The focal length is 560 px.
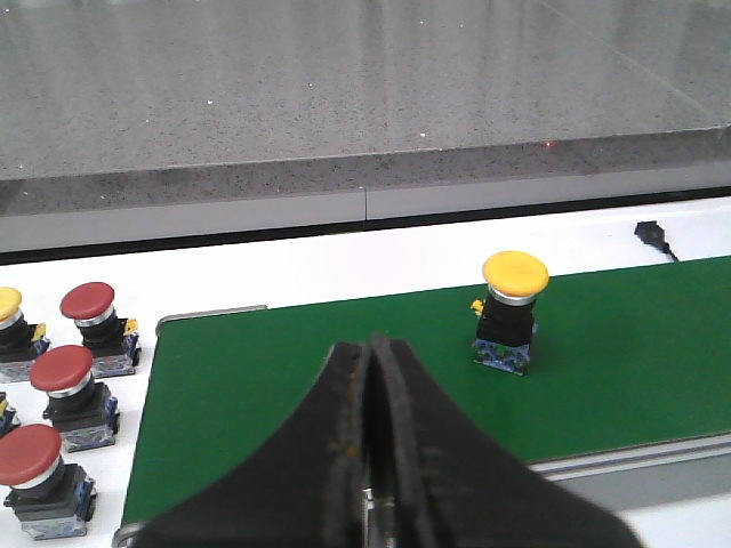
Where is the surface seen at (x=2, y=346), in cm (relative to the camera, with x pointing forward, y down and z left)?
(42.8, 7.4, 27.6)

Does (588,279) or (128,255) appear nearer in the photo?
(588,279)

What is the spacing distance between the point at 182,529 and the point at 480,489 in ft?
0.106

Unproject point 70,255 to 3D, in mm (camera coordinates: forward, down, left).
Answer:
(586, 7, 308)

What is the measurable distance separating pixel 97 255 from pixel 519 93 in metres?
0.505

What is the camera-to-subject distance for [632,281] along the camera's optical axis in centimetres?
43.2

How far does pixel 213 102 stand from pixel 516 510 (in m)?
0.657

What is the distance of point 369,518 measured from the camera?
108 mm

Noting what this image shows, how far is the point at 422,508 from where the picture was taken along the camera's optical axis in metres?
0.065

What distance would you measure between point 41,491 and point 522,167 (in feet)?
1.606

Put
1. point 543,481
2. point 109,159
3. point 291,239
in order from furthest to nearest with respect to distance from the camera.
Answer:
1. point 291,239
2. point 109,159
3. point 543,481

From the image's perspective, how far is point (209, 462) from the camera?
1.043 feet

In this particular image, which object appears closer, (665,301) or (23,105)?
(665,301)

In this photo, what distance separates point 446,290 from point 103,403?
258 millimetres

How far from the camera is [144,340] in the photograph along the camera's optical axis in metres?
0.486

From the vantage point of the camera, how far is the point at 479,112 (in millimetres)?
622

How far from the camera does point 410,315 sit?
1.338ft

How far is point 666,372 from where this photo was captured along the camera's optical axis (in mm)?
361

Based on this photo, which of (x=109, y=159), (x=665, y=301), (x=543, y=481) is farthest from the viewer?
(x=109, y=159)

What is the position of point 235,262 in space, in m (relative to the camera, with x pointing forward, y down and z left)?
(0.570, 0.014, 0.133)

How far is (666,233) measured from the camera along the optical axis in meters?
0.596

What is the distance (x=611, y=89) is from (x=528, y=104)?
11.4cm

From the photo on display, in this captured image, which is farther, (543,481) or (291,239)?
(291,239)
